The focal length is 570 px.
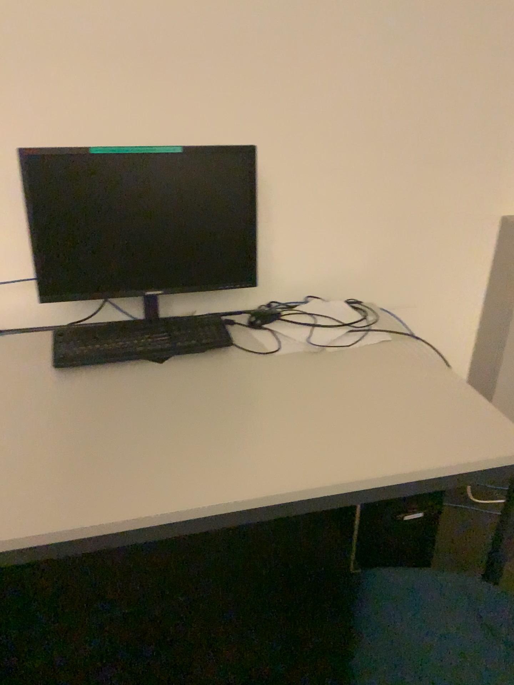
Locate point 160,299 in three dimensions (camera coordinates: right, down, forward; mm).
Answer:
(-297, -110, 1771)

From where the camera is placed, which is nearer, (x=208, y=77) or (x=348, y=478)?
(x=348, y=478)

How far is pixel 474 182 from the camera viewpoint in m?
1.89

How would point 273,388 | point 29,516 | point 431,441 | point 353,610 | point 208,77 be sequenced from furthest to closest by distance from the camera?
point 208,77, point 273,388, point 431,441, point 353,610, point 29,516

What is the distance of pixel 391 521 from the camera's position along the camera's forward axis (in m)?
1.72

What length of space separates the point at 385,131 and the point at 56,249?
1.03 m

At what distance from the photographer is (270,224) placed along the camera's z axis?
5.80 ft

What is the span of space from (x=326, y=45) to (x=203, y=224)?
63 cm

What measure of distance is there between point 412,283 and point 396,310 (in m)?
0.11

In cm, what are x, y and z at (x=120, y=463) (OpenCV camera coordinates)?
(-26, 24, 109)

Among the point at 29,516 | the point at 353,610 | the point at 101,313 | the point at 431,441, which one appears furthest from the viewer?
the point at 101,313

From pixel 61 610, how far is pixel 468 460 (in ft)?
3.99

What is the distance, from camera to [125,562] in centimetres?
177

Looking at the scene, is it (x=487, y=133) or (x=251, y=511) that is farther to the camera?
(x=487, y=133)

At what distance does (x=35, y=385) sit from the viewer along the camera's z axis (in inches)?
53.0

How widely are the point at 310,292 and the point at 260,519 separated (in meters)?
1.00

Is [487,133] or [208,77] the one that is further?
[487,133]

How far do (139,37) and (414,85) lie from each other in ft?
2.65

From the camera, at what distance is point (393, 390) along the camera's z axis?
1.35 m

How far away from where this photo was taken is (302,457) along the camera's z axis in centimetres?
112

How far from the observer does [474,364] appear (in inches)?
85.1

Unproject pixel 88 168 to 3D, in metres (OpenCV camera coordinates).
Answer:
(-0.39, -0.38, 1.31)

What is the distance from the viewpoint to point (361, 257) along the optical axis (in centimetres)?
190
